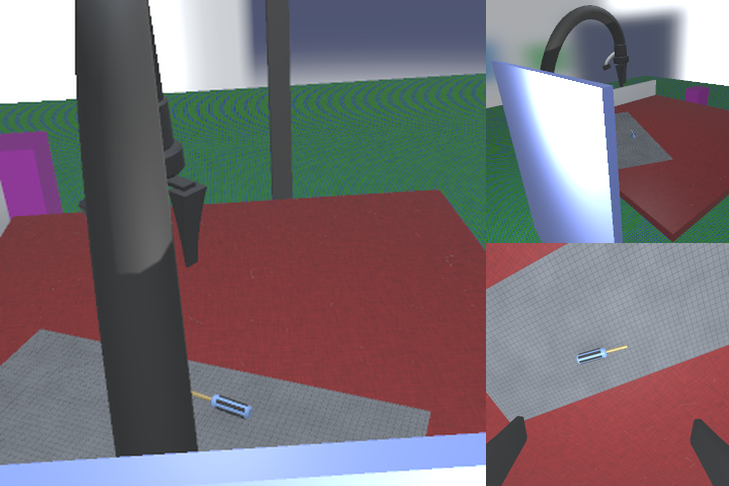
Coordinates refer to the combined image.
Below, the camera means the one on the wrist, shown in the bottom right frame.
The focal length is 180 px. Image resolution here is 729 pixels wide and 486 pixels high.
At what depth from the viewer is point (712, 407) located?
414 millimetres

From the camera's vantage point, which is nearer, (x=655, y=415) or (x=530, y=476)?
(x=655, y=415)

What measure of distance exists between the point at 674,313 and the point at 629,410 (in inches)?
9.29

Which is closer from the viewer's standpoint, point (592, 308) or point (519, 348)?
point (592, 308)

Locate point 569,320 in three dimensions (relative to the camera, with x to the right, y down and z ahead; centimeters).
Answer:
(-7.4, -8.7, 35.0)

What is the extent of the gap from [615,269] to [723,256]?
0.591 feet

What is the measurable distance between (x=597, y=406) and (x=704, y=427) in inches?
13.73

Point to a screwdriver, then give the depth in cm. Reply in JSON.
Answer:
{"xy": [596, 354], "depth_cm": 35.4}

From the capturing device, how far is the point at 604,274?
12.48 inches

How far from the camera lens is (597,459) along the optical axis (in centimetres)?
49.1

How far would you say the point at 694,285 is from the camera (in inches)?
12.54

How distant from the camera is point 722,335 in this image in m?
0.35

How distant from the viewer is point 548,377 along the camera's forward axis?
1.310ft

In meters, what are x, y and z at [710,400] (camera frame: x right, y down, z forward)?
(0.233, 0.081, 0.407)

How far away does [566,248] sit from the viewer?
0.999ft

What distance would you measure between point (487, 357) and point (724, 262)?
1.608 ft

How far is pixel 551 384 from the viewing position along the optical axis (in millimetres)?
406

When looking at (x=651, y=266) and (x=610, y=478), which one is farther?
(x=610, y=478)
